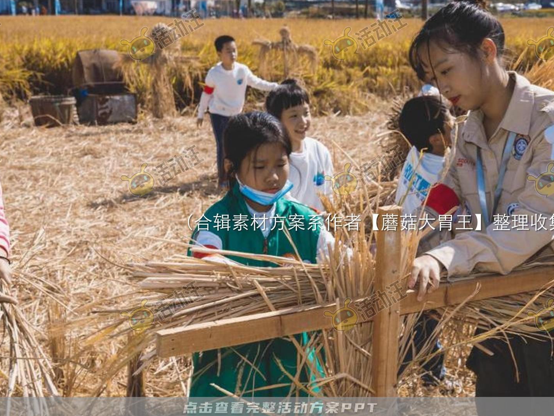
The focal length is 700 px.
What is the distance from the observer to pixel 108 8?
4835 centimetres

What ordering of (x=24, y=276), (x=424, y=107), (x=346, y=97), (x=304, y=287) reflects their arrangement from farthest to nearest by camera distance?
(x=346, y=97) → (x=424, y=107) → (x=24, y=276) → (x=304, y=287)

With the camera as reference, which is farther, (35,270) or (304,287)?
(35,270)

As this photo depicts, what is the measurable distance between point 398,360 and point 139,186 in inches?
216

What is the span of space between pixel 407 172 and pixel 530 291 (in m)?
1.17

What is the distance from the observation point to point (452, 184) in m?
2.13

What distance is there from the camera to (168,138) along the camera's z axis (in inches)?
381

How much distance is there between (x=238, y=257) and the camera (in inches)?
80.5

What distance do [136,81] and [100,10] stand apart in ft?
126

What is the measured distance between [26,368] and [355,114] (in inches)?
412

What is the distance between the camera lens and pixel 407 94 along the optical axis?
871 cm

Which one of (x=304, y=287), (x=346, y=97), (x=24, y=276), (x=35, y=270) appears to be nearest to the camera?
(x=304, y=287)

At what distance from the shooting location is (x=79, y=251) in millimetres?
5008

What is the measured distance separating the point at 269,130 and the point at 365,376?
31.4 inches

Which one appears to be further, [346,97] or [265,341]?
[346,97]

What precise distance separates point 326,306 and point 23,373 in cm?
114

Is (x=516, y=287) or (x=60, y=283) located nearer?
(x=516, y=287)

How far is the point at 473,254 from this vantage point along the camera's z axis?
1.78 m

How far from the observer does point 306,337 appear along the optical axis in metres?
1.90

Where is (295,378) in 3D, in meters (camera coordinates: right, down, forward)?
(0.05, 0.43, 1.76)

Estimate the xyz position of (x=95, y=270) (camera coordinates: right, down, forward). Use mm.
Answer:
(-1173, 403, 4523)

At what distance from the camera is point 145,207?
6300 millimetres

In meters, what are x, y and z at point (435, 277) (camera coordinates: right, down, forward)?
(0.39, 0.17, 1.71)
